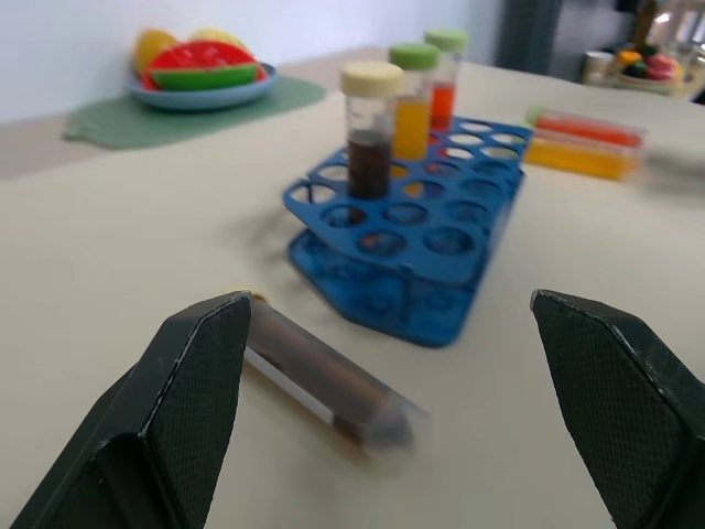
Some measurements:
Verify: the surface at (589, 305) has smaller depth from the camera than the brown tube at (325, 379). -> Yes
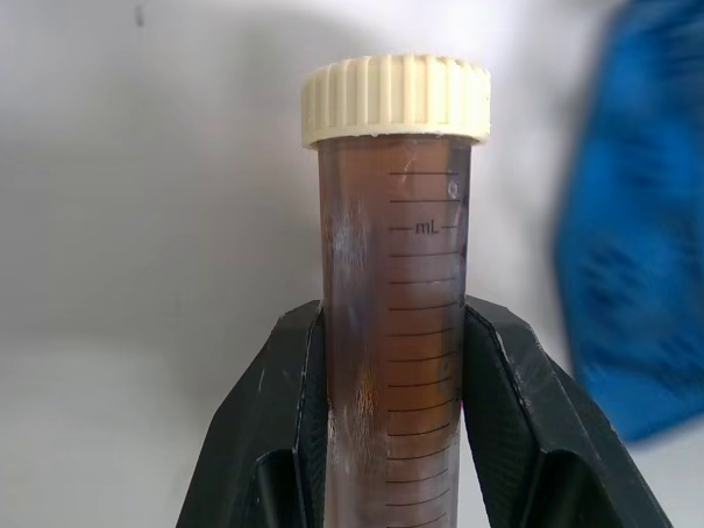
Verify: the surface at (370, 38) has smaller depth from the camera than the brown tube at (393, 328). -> No
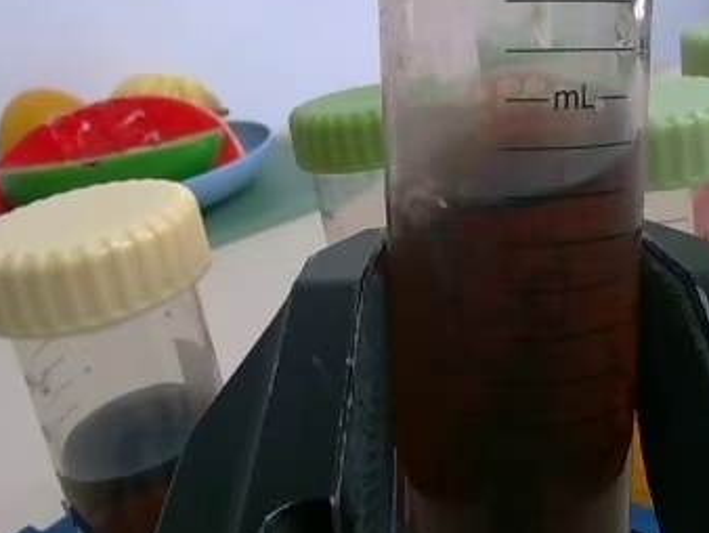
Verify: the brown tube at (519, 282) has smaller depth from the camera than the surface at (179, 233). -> Yes
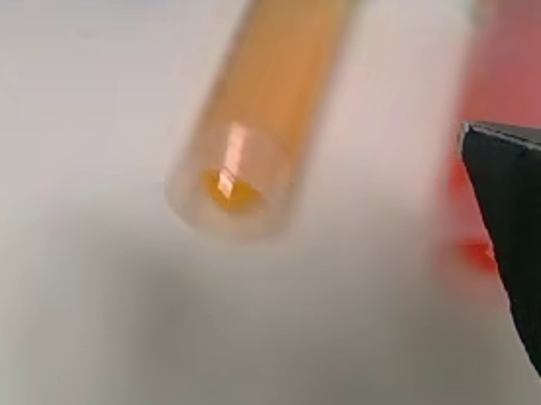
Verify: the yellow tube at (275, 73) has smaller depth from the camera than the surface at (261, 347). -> No
